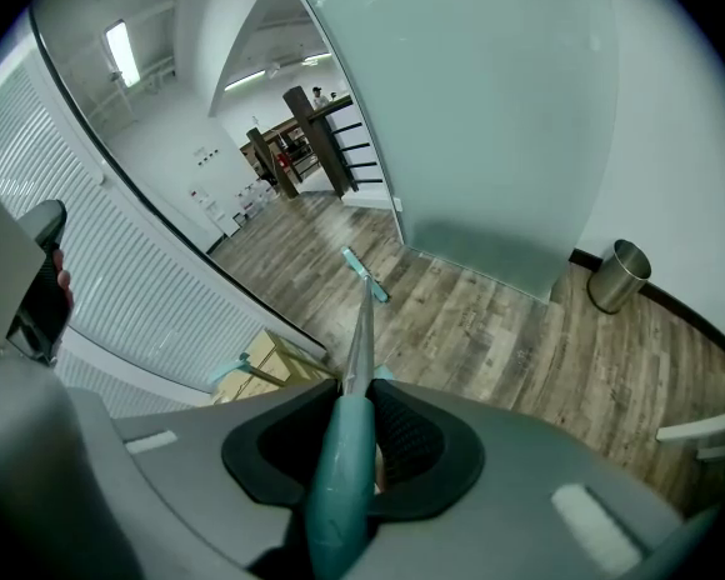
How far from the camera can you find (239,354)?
0.654 metres

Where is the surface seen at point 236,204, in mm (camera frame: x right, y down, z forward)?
(-2498, -1714, 3115)

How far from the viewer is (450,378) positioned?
0.734 meters

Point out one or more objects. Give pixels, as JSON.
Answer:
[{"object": "broom", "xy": [359, 334]}]

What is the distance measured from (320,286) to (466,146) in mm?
1182

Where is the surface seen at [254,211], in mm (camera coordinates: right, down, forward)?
(-2249, -1635, 3408)

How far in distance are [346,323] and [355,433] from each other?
3.386ft

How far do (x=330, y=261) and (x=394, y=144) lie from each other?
0.972 metres

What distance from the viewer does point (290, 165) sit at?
2.826m

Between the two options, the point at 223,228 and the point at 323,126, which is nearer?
the point at 323,126

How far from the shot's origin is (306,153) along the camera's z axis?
128.04 inches

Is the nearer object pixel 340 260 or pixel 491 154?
pixel 491 154

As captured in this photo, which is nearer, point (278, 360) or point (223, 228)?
point (278, 360)

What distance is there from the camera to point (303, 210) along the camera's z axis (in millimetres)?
2384

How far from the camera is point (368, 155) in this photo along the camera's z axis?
1460 mm

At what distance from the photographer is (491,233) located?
0.716 meters

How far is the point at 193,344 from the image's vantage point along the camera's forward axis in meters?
0.505

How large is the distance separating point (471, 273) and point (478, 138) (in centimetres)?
69.5
